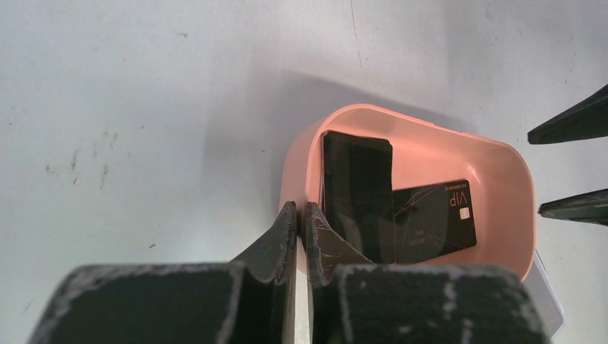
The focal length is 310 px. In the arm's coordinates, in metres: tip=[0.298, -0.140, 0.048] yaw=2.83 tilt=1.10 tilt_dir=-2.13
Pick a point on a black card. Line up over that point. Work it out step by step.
Black card: pixel (434, 209)
Going straight down, the gripper lands at: (273, 212)
Offset right in the picture ≈ 0.125 m
Offset up in the picture ≈ 0.003 m
Picture right, in the arm's axes = (cos(yaw), sin(yaw)) = (cos(2.83), sin(2.83)) = (-0.952, 0.307)
Picture up, in the arm's axes = (-sin(yaw), cos(yaw)) = (-0.307, -0.952)
Move = offset right * picture right + offset up * picture up = 0.125 * (-0.952, 0.307) + 0.003 * (-0.307, -0.952) = (-0.120, 0.036) m
Goal = tip + move = (0.298, -0.140) + (-0.120, 0.036) = (0.178, -0.104) m
Length of the move = sqrt((-0.120)^2 + 0.036^2) = 0.125 m
Already lined up (within 0.02 m)? 0.125 >= 0.02, so no
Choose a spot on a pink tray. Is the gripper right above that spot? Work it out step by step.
Pink tray: pixel (439, 154)
Going straight down, the gripper lands at: (273, 212)
Offset right in the picture ≈ 0.129 m
Offset up in the picture ≈ 0.045 m
Picture right, in the arm's axes = (cos(yaw), sin(yaw)) = (cos(2.83), sin(2.83)) = (-0.952, 0.307)
Picture up, in the arm's axes = (-sin(yaw), cos(yaw)) = (-0.307, -0.952)
Move = offset right * picture right + offset up * picture up = 0.129 * (-0.952, 0.307) + 0.045 * (-0.307, -0.952) = (-0.137, -0.003) m
Goal = tip + move = (0.298, -0.140) + (-0.137, -0.003) = (0.161, -0.143) m
Length of the move = sqrt((-0.137)^2 + (-0.003)^2) = 0.137 m
Lined up (within 0.02 m)? 0.137 >= 0.02, so no
